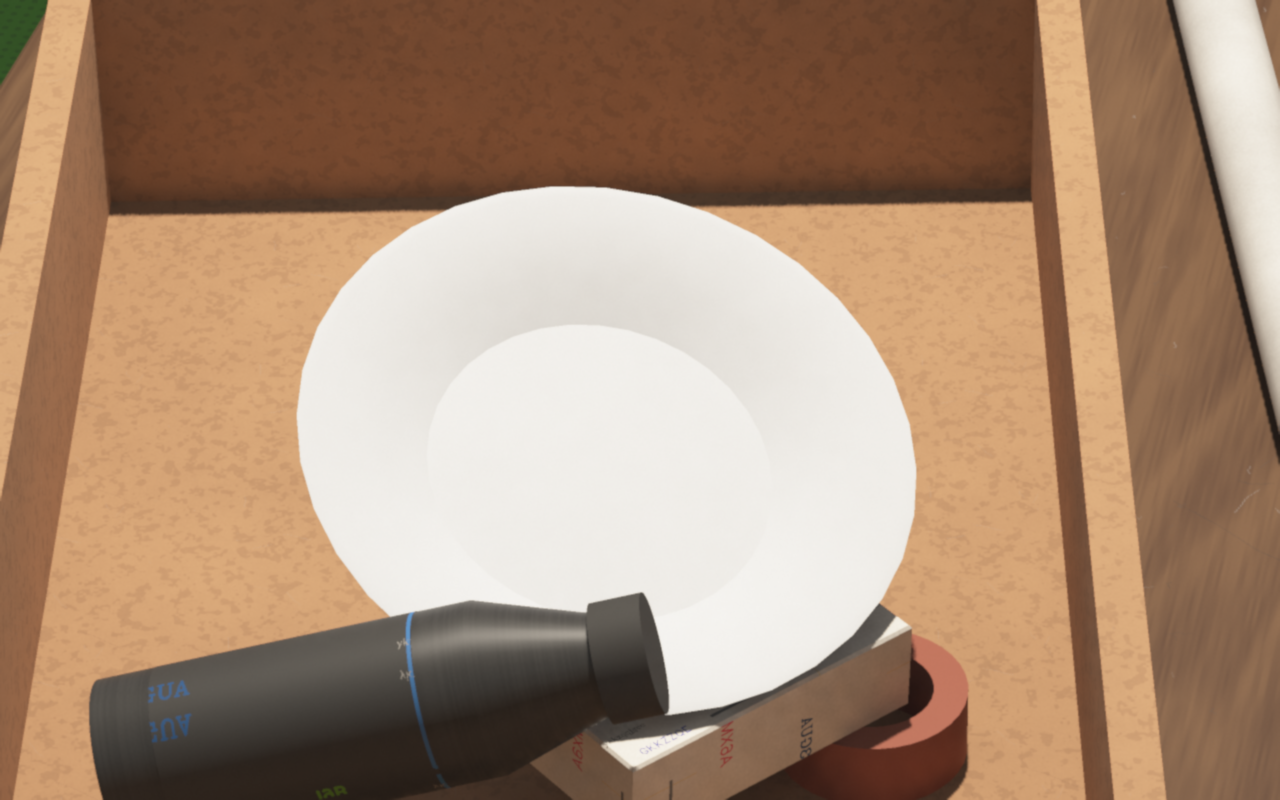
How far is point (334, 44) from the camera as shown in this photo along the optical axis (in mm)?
1571

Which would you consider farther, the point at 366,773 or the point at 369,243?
the point at 369,243

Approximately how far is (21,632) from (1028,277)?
333 millimetres

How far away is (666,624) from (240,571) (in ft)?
0.521

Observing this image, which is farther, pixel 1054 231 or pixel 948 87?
pixel 948 87

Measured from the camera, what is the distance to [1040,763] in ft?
4.525

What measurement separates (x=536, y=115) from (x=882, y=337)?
0.130 meters

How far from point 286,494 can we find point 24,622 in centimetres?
10.6

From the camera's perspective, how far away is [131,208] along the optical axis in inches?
63.02

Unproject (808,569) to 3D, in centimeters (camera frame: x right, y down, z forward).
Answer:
(4.3, 4.3, 135.6)

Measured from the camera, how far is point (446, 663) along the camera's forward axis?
1.272 meters

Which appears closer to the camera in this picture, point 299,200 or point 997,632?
point 997,632

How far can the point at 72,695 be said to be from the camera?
4.632ft

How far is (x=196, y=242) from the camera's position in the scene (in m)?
1.585

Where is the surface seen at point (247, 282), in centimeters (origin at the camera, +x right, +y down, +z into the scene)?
(-11.5, -3.4, 156.7)

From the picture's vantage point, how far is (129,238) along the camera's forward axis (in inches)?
62.50

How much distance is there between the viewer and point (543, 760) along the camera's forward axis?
1343 millimetres

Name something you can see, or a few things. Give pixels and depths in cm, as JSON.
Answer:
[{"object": "bottle", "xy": [378, 704], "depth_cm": 127.3}]
